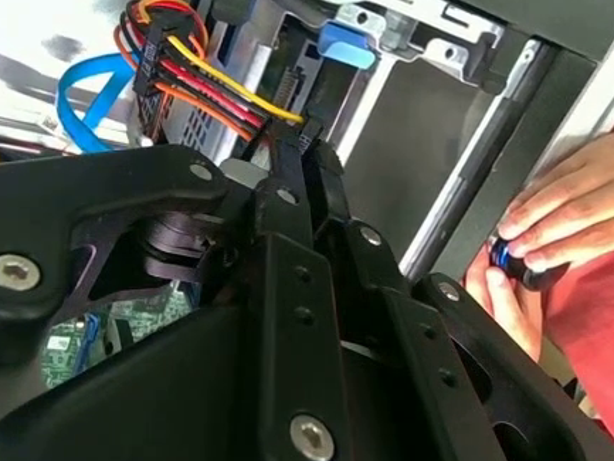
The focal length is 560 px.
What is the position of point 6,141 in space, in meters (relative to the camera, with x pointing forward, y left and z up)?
(0.300, 0.170, 0.050)

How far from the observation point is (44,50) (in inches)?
11.07

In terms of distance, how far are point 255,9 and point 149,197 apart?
0.366 ft

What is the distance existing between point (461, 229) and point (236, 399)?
15.5cm

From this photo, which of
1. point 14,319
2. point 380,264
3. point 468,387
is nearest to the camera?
point 14,319

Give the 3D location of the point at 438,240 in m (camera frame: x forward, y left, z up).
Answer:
(0.217, -0.049, -0.003)

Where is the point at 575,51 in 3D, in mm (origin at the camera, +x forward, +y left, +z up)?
(186, -87, 58)

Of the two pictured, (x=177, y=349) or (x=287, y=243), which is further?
(x=287, y=243)

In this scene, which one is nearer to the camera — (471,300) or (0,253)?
(0,253)

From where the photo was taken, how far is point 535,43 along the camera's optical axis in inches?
7.38

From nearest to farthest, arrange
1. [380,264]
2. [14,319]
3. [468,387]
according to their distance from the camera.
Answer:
[14,319]
[468,387]
[380,264]

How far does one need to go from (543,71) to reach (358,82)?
62 mm

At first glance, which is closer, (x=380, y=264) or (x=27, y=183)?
(x=27, y=183)

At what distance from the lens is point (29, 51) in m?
0.279

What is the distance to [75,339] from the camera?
377 mm

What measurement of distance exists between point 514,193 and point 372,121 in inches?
3.51

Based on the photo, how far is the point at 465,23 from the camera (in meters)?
0.171

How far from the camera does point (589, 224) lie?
1.477 feet

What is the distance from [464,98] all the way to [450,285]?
11.1cm

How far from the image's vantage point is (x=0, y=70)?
27.8 centimetres

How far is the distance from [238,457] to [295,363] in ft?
0.047

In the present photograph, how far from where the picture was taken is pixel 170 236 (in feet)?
0.367

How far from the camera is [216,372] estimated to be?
0.258ft
